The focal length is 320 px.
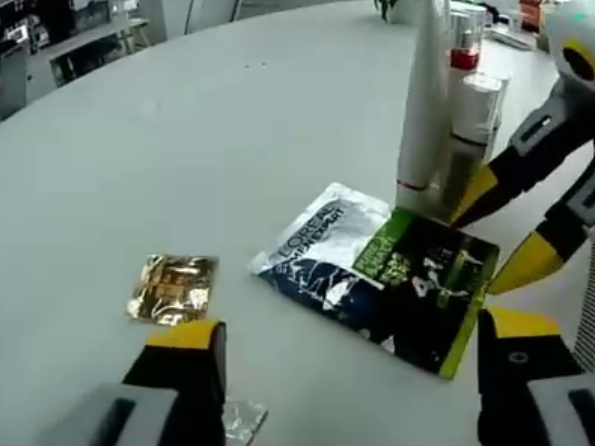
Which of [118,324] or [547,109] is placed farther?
[118,324]

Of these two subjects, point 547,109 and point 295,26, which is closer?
point 547,109

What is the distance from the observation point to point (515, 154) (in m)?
0.16

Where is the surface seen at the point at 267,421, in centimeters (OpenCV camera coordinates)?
(-2.2, 11.5, 15.8)

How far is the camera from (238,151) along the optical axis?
0.35 m

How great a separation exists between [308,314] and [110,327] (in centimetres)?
15.1

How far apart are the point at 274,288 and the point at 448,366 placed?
0.13 m

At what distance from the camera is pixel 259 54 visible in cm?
62.0

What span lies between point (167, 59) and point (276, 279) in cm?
72.3

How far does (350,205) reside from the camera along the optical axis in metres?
0.27

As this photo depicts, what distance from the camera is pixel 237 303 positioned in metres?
0.22

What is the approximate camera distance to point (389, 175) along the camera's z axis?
0.30m

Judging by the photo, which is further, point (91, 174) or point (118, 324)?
point (91, 174)

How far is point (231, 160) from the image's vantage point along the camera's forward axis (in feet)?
1.11

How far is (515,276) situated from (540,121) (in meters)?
0.10

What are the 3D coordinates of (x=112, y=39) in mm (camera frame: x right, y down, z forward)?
(-1949, -1672, 2396)

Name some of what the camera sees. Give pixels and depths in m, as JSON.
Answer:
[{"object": "smooth white bench", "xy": [160, 155], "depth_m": 0.361}]

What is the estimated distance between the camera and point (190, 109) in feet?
1.47
